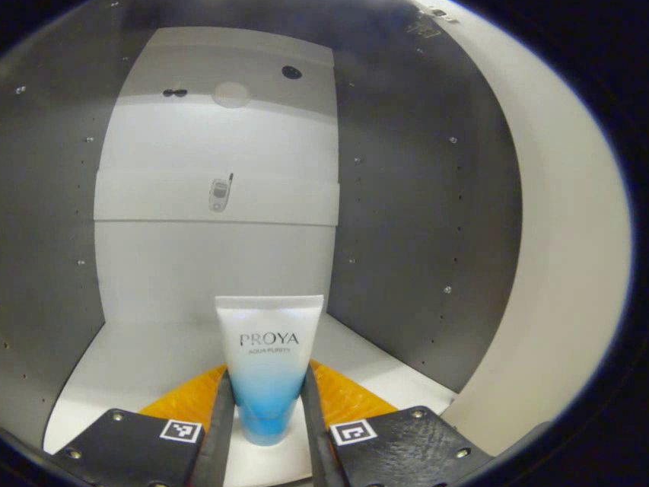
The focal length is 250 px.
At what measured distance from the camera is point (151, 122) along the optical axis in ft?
0.800

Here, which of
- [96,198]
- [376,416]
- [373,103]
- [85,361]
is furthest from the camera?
[373,103]

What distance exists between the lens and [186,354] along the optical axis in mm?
225

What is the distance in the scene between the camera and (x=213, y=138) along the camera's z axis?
29.5 cm

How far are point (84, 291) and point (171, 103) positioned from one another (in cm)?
33.2

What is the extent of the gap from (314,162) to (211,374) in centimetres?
36.0

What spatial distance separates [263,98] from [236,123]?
0.078 metres

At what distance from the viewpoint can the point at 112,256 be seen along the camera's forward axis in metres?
0.233

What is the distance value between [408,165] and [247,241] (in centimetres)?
24.4

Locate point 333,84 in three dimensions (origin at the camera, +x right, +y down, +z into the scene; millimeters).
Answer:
(42, -359, 391)

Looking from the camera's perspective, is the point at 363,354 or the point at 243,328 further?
the point at 363,354

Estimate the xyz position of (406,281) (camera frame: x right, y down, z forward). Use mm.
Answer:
(100, 50, 278)

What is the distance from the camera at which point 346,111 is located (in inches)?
14.42

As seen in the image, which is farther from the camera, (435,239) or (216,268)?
(216,268)

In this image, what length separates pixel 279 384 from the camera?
10.4 centimetres

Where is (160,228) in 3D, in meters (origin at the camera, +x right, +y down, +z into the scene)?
(-0.212, -0.024, 0.266)

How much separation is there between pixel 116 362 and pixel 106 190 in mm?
253

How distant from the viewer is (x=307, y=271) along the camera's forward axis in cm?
38.7

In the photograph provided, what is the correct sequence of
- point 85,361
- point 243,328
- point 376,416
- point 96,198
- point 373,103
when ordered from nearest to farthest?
1. point 376,416
2. point 243,328
3. point 85,361
4. point 96,198
5. point 373,103

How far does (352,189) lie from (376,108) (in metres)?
0.151

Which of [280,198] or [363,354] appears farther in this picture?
[280,198]

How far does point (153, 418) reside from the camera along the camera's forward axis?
0.166 ft

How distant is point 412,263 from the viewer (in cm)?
27.1
